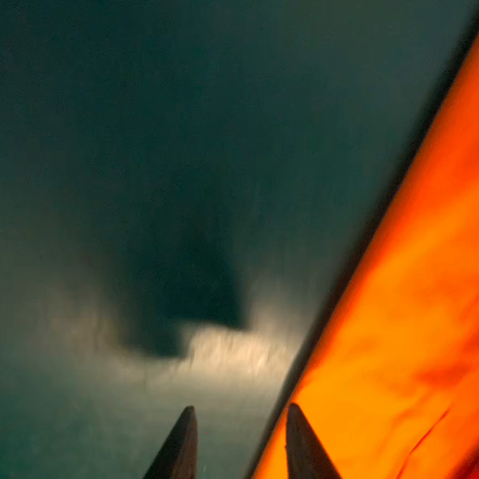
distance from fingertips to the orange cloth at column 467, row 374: 14.8 centimeters
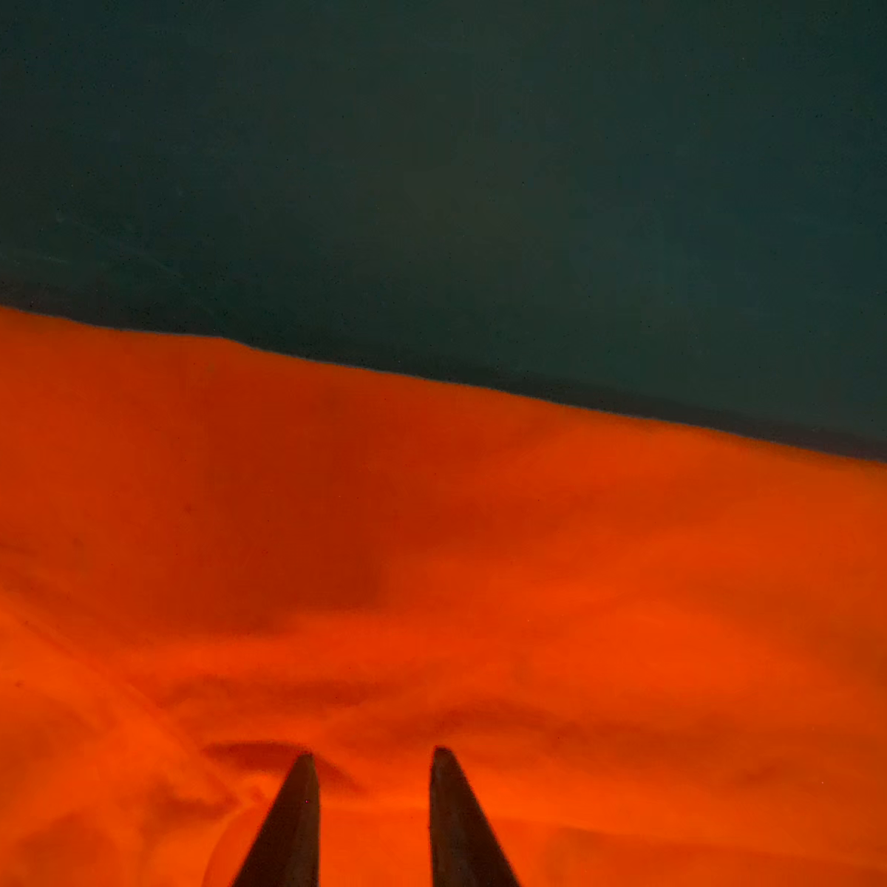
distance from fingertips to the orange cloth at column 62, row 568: 8.2 centimeters
